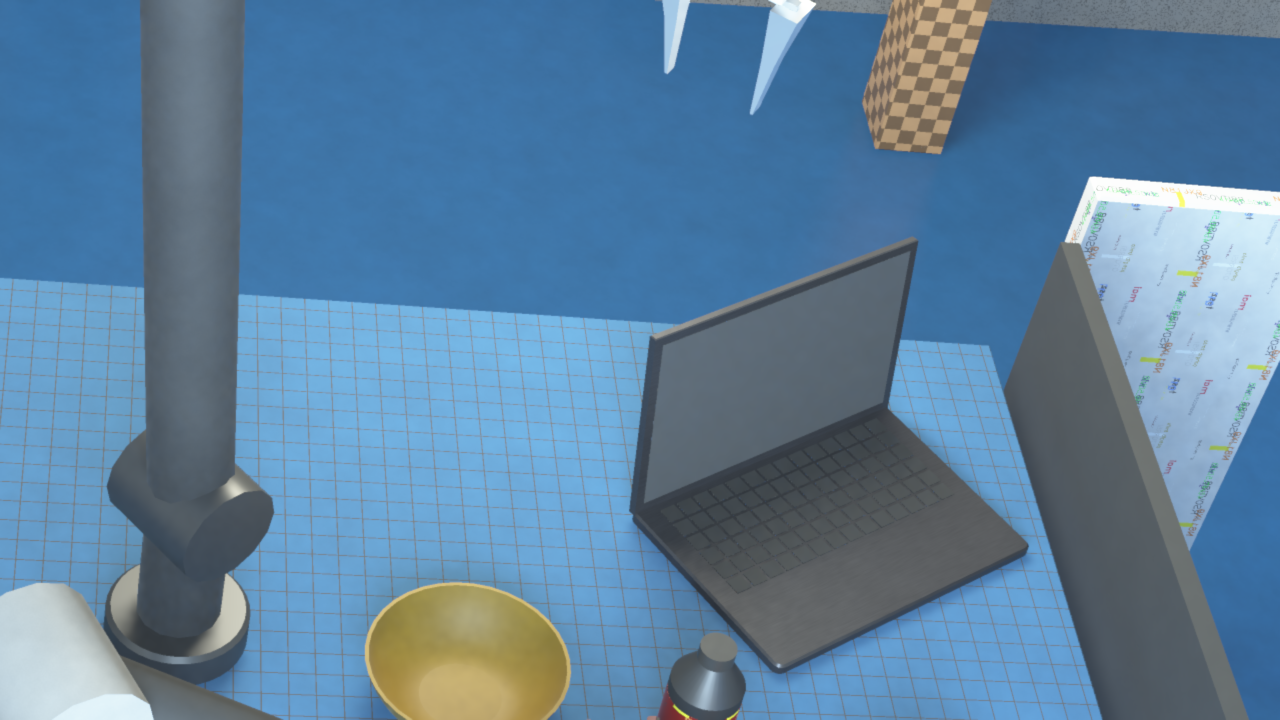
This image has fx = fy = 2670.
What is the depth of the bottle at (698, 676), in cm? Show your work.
Physical size ≈ 5.8 cm
Edge pixels: (669, 676), (743, 676)
Size in the image = 743 - 669 = 74 px
Distance from the camera = focal length × physical size / size in the image = 2670 × 5.8 / 74 = 209.3 cm
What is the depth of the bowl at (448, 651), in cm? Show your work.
Physical size ≈ 16.4 cm
Edge pixels: (365, 651), (566, 651)
Size in the image = 566 - 365 = 201 px
Distance from the camera = focal length × physical size / size in the image = 2670 × 16.4 / 201 = 217.9 cm
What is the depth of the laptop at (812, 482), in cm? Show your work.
Physical size ≈ 30.5 cm
Edge pixels: (744, 300), (869, 630)
Size in the image = √((869 - 744)² + (630 - 300)²) = 353 px
Distance from the camera = focal length × physical size / size in the image = 2670 × 30.5 / 353 = 230.7 cm
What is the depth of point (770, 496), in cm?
240.5
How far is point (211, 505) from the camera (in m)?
2.012
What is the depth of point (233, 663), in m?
2.150
